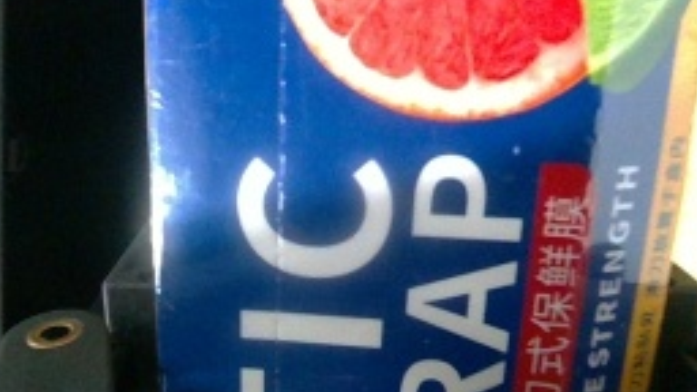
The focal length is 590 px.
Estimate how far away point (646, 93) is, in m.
0.06
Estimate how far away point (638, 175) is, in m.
0.06
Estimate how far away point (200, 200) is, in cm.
7.0
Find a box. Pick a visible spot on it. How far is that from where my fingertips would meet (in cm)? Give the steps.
Where the fingertips would meet: pixel (361, 235), depth ~ 11.2 cm
Box: pixel (420, 213), depth ~ 6.7 cm
Ahead = object depth - fingertip depth = 6.7 - 11.2 = -4.5 cm
Right of the fingertips ~ 0.3 cm
Down from the fingertips ~ -0.5 cm
Total distance = sqrt(ahead**2 + right**2 + down**2) = sqrt((-4.5)**2 + 0.3**2 + (-0.5)**2) = 4.5 cm
